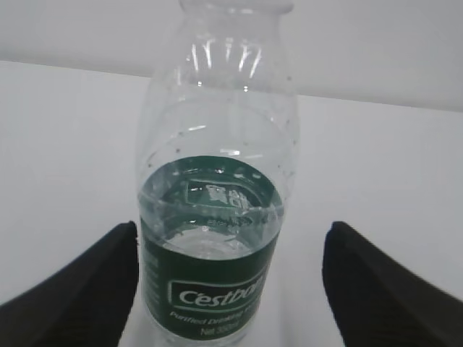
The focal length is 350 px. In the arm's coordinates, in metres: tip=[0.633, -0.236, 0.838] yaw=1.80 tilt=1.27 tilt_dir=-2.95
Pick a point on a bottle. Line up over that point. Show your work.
Bottle: pixel (218, 139)
Going straight down, the gripper lands at: (226, 250)
Error right in the image ≈ 0.005 m, ignoring height (the point only appears left of the landing spot because of the viewpoint)
Error up in the image ≈ 0.181 m
Image right, in the arm's axes = (cos(yaw), sin(yaw)) = (cos(1.80), sin(1.80)) = (-0.227, 0.974)
Image up, in the arm's axes = (-sin(yaw), cos(yaw)) = (-0.974, -0.227)
Move = error right * image right + error up * image up = 0.005 * (-0.227, 0.974) + 0.181 * (-0.974, -0.227) = (-0.177, -0.036) m
Goal = tip + move = (0.633, -0.236) + (-0.177, -0.036) = (0.456, -0.272) m
Length of the move = sqrt((-0.177)^2 + (-0.036)^2) = 0.181 m
Lined up before the move (within 0.02 m)? 0.181 >= 0.02, so no
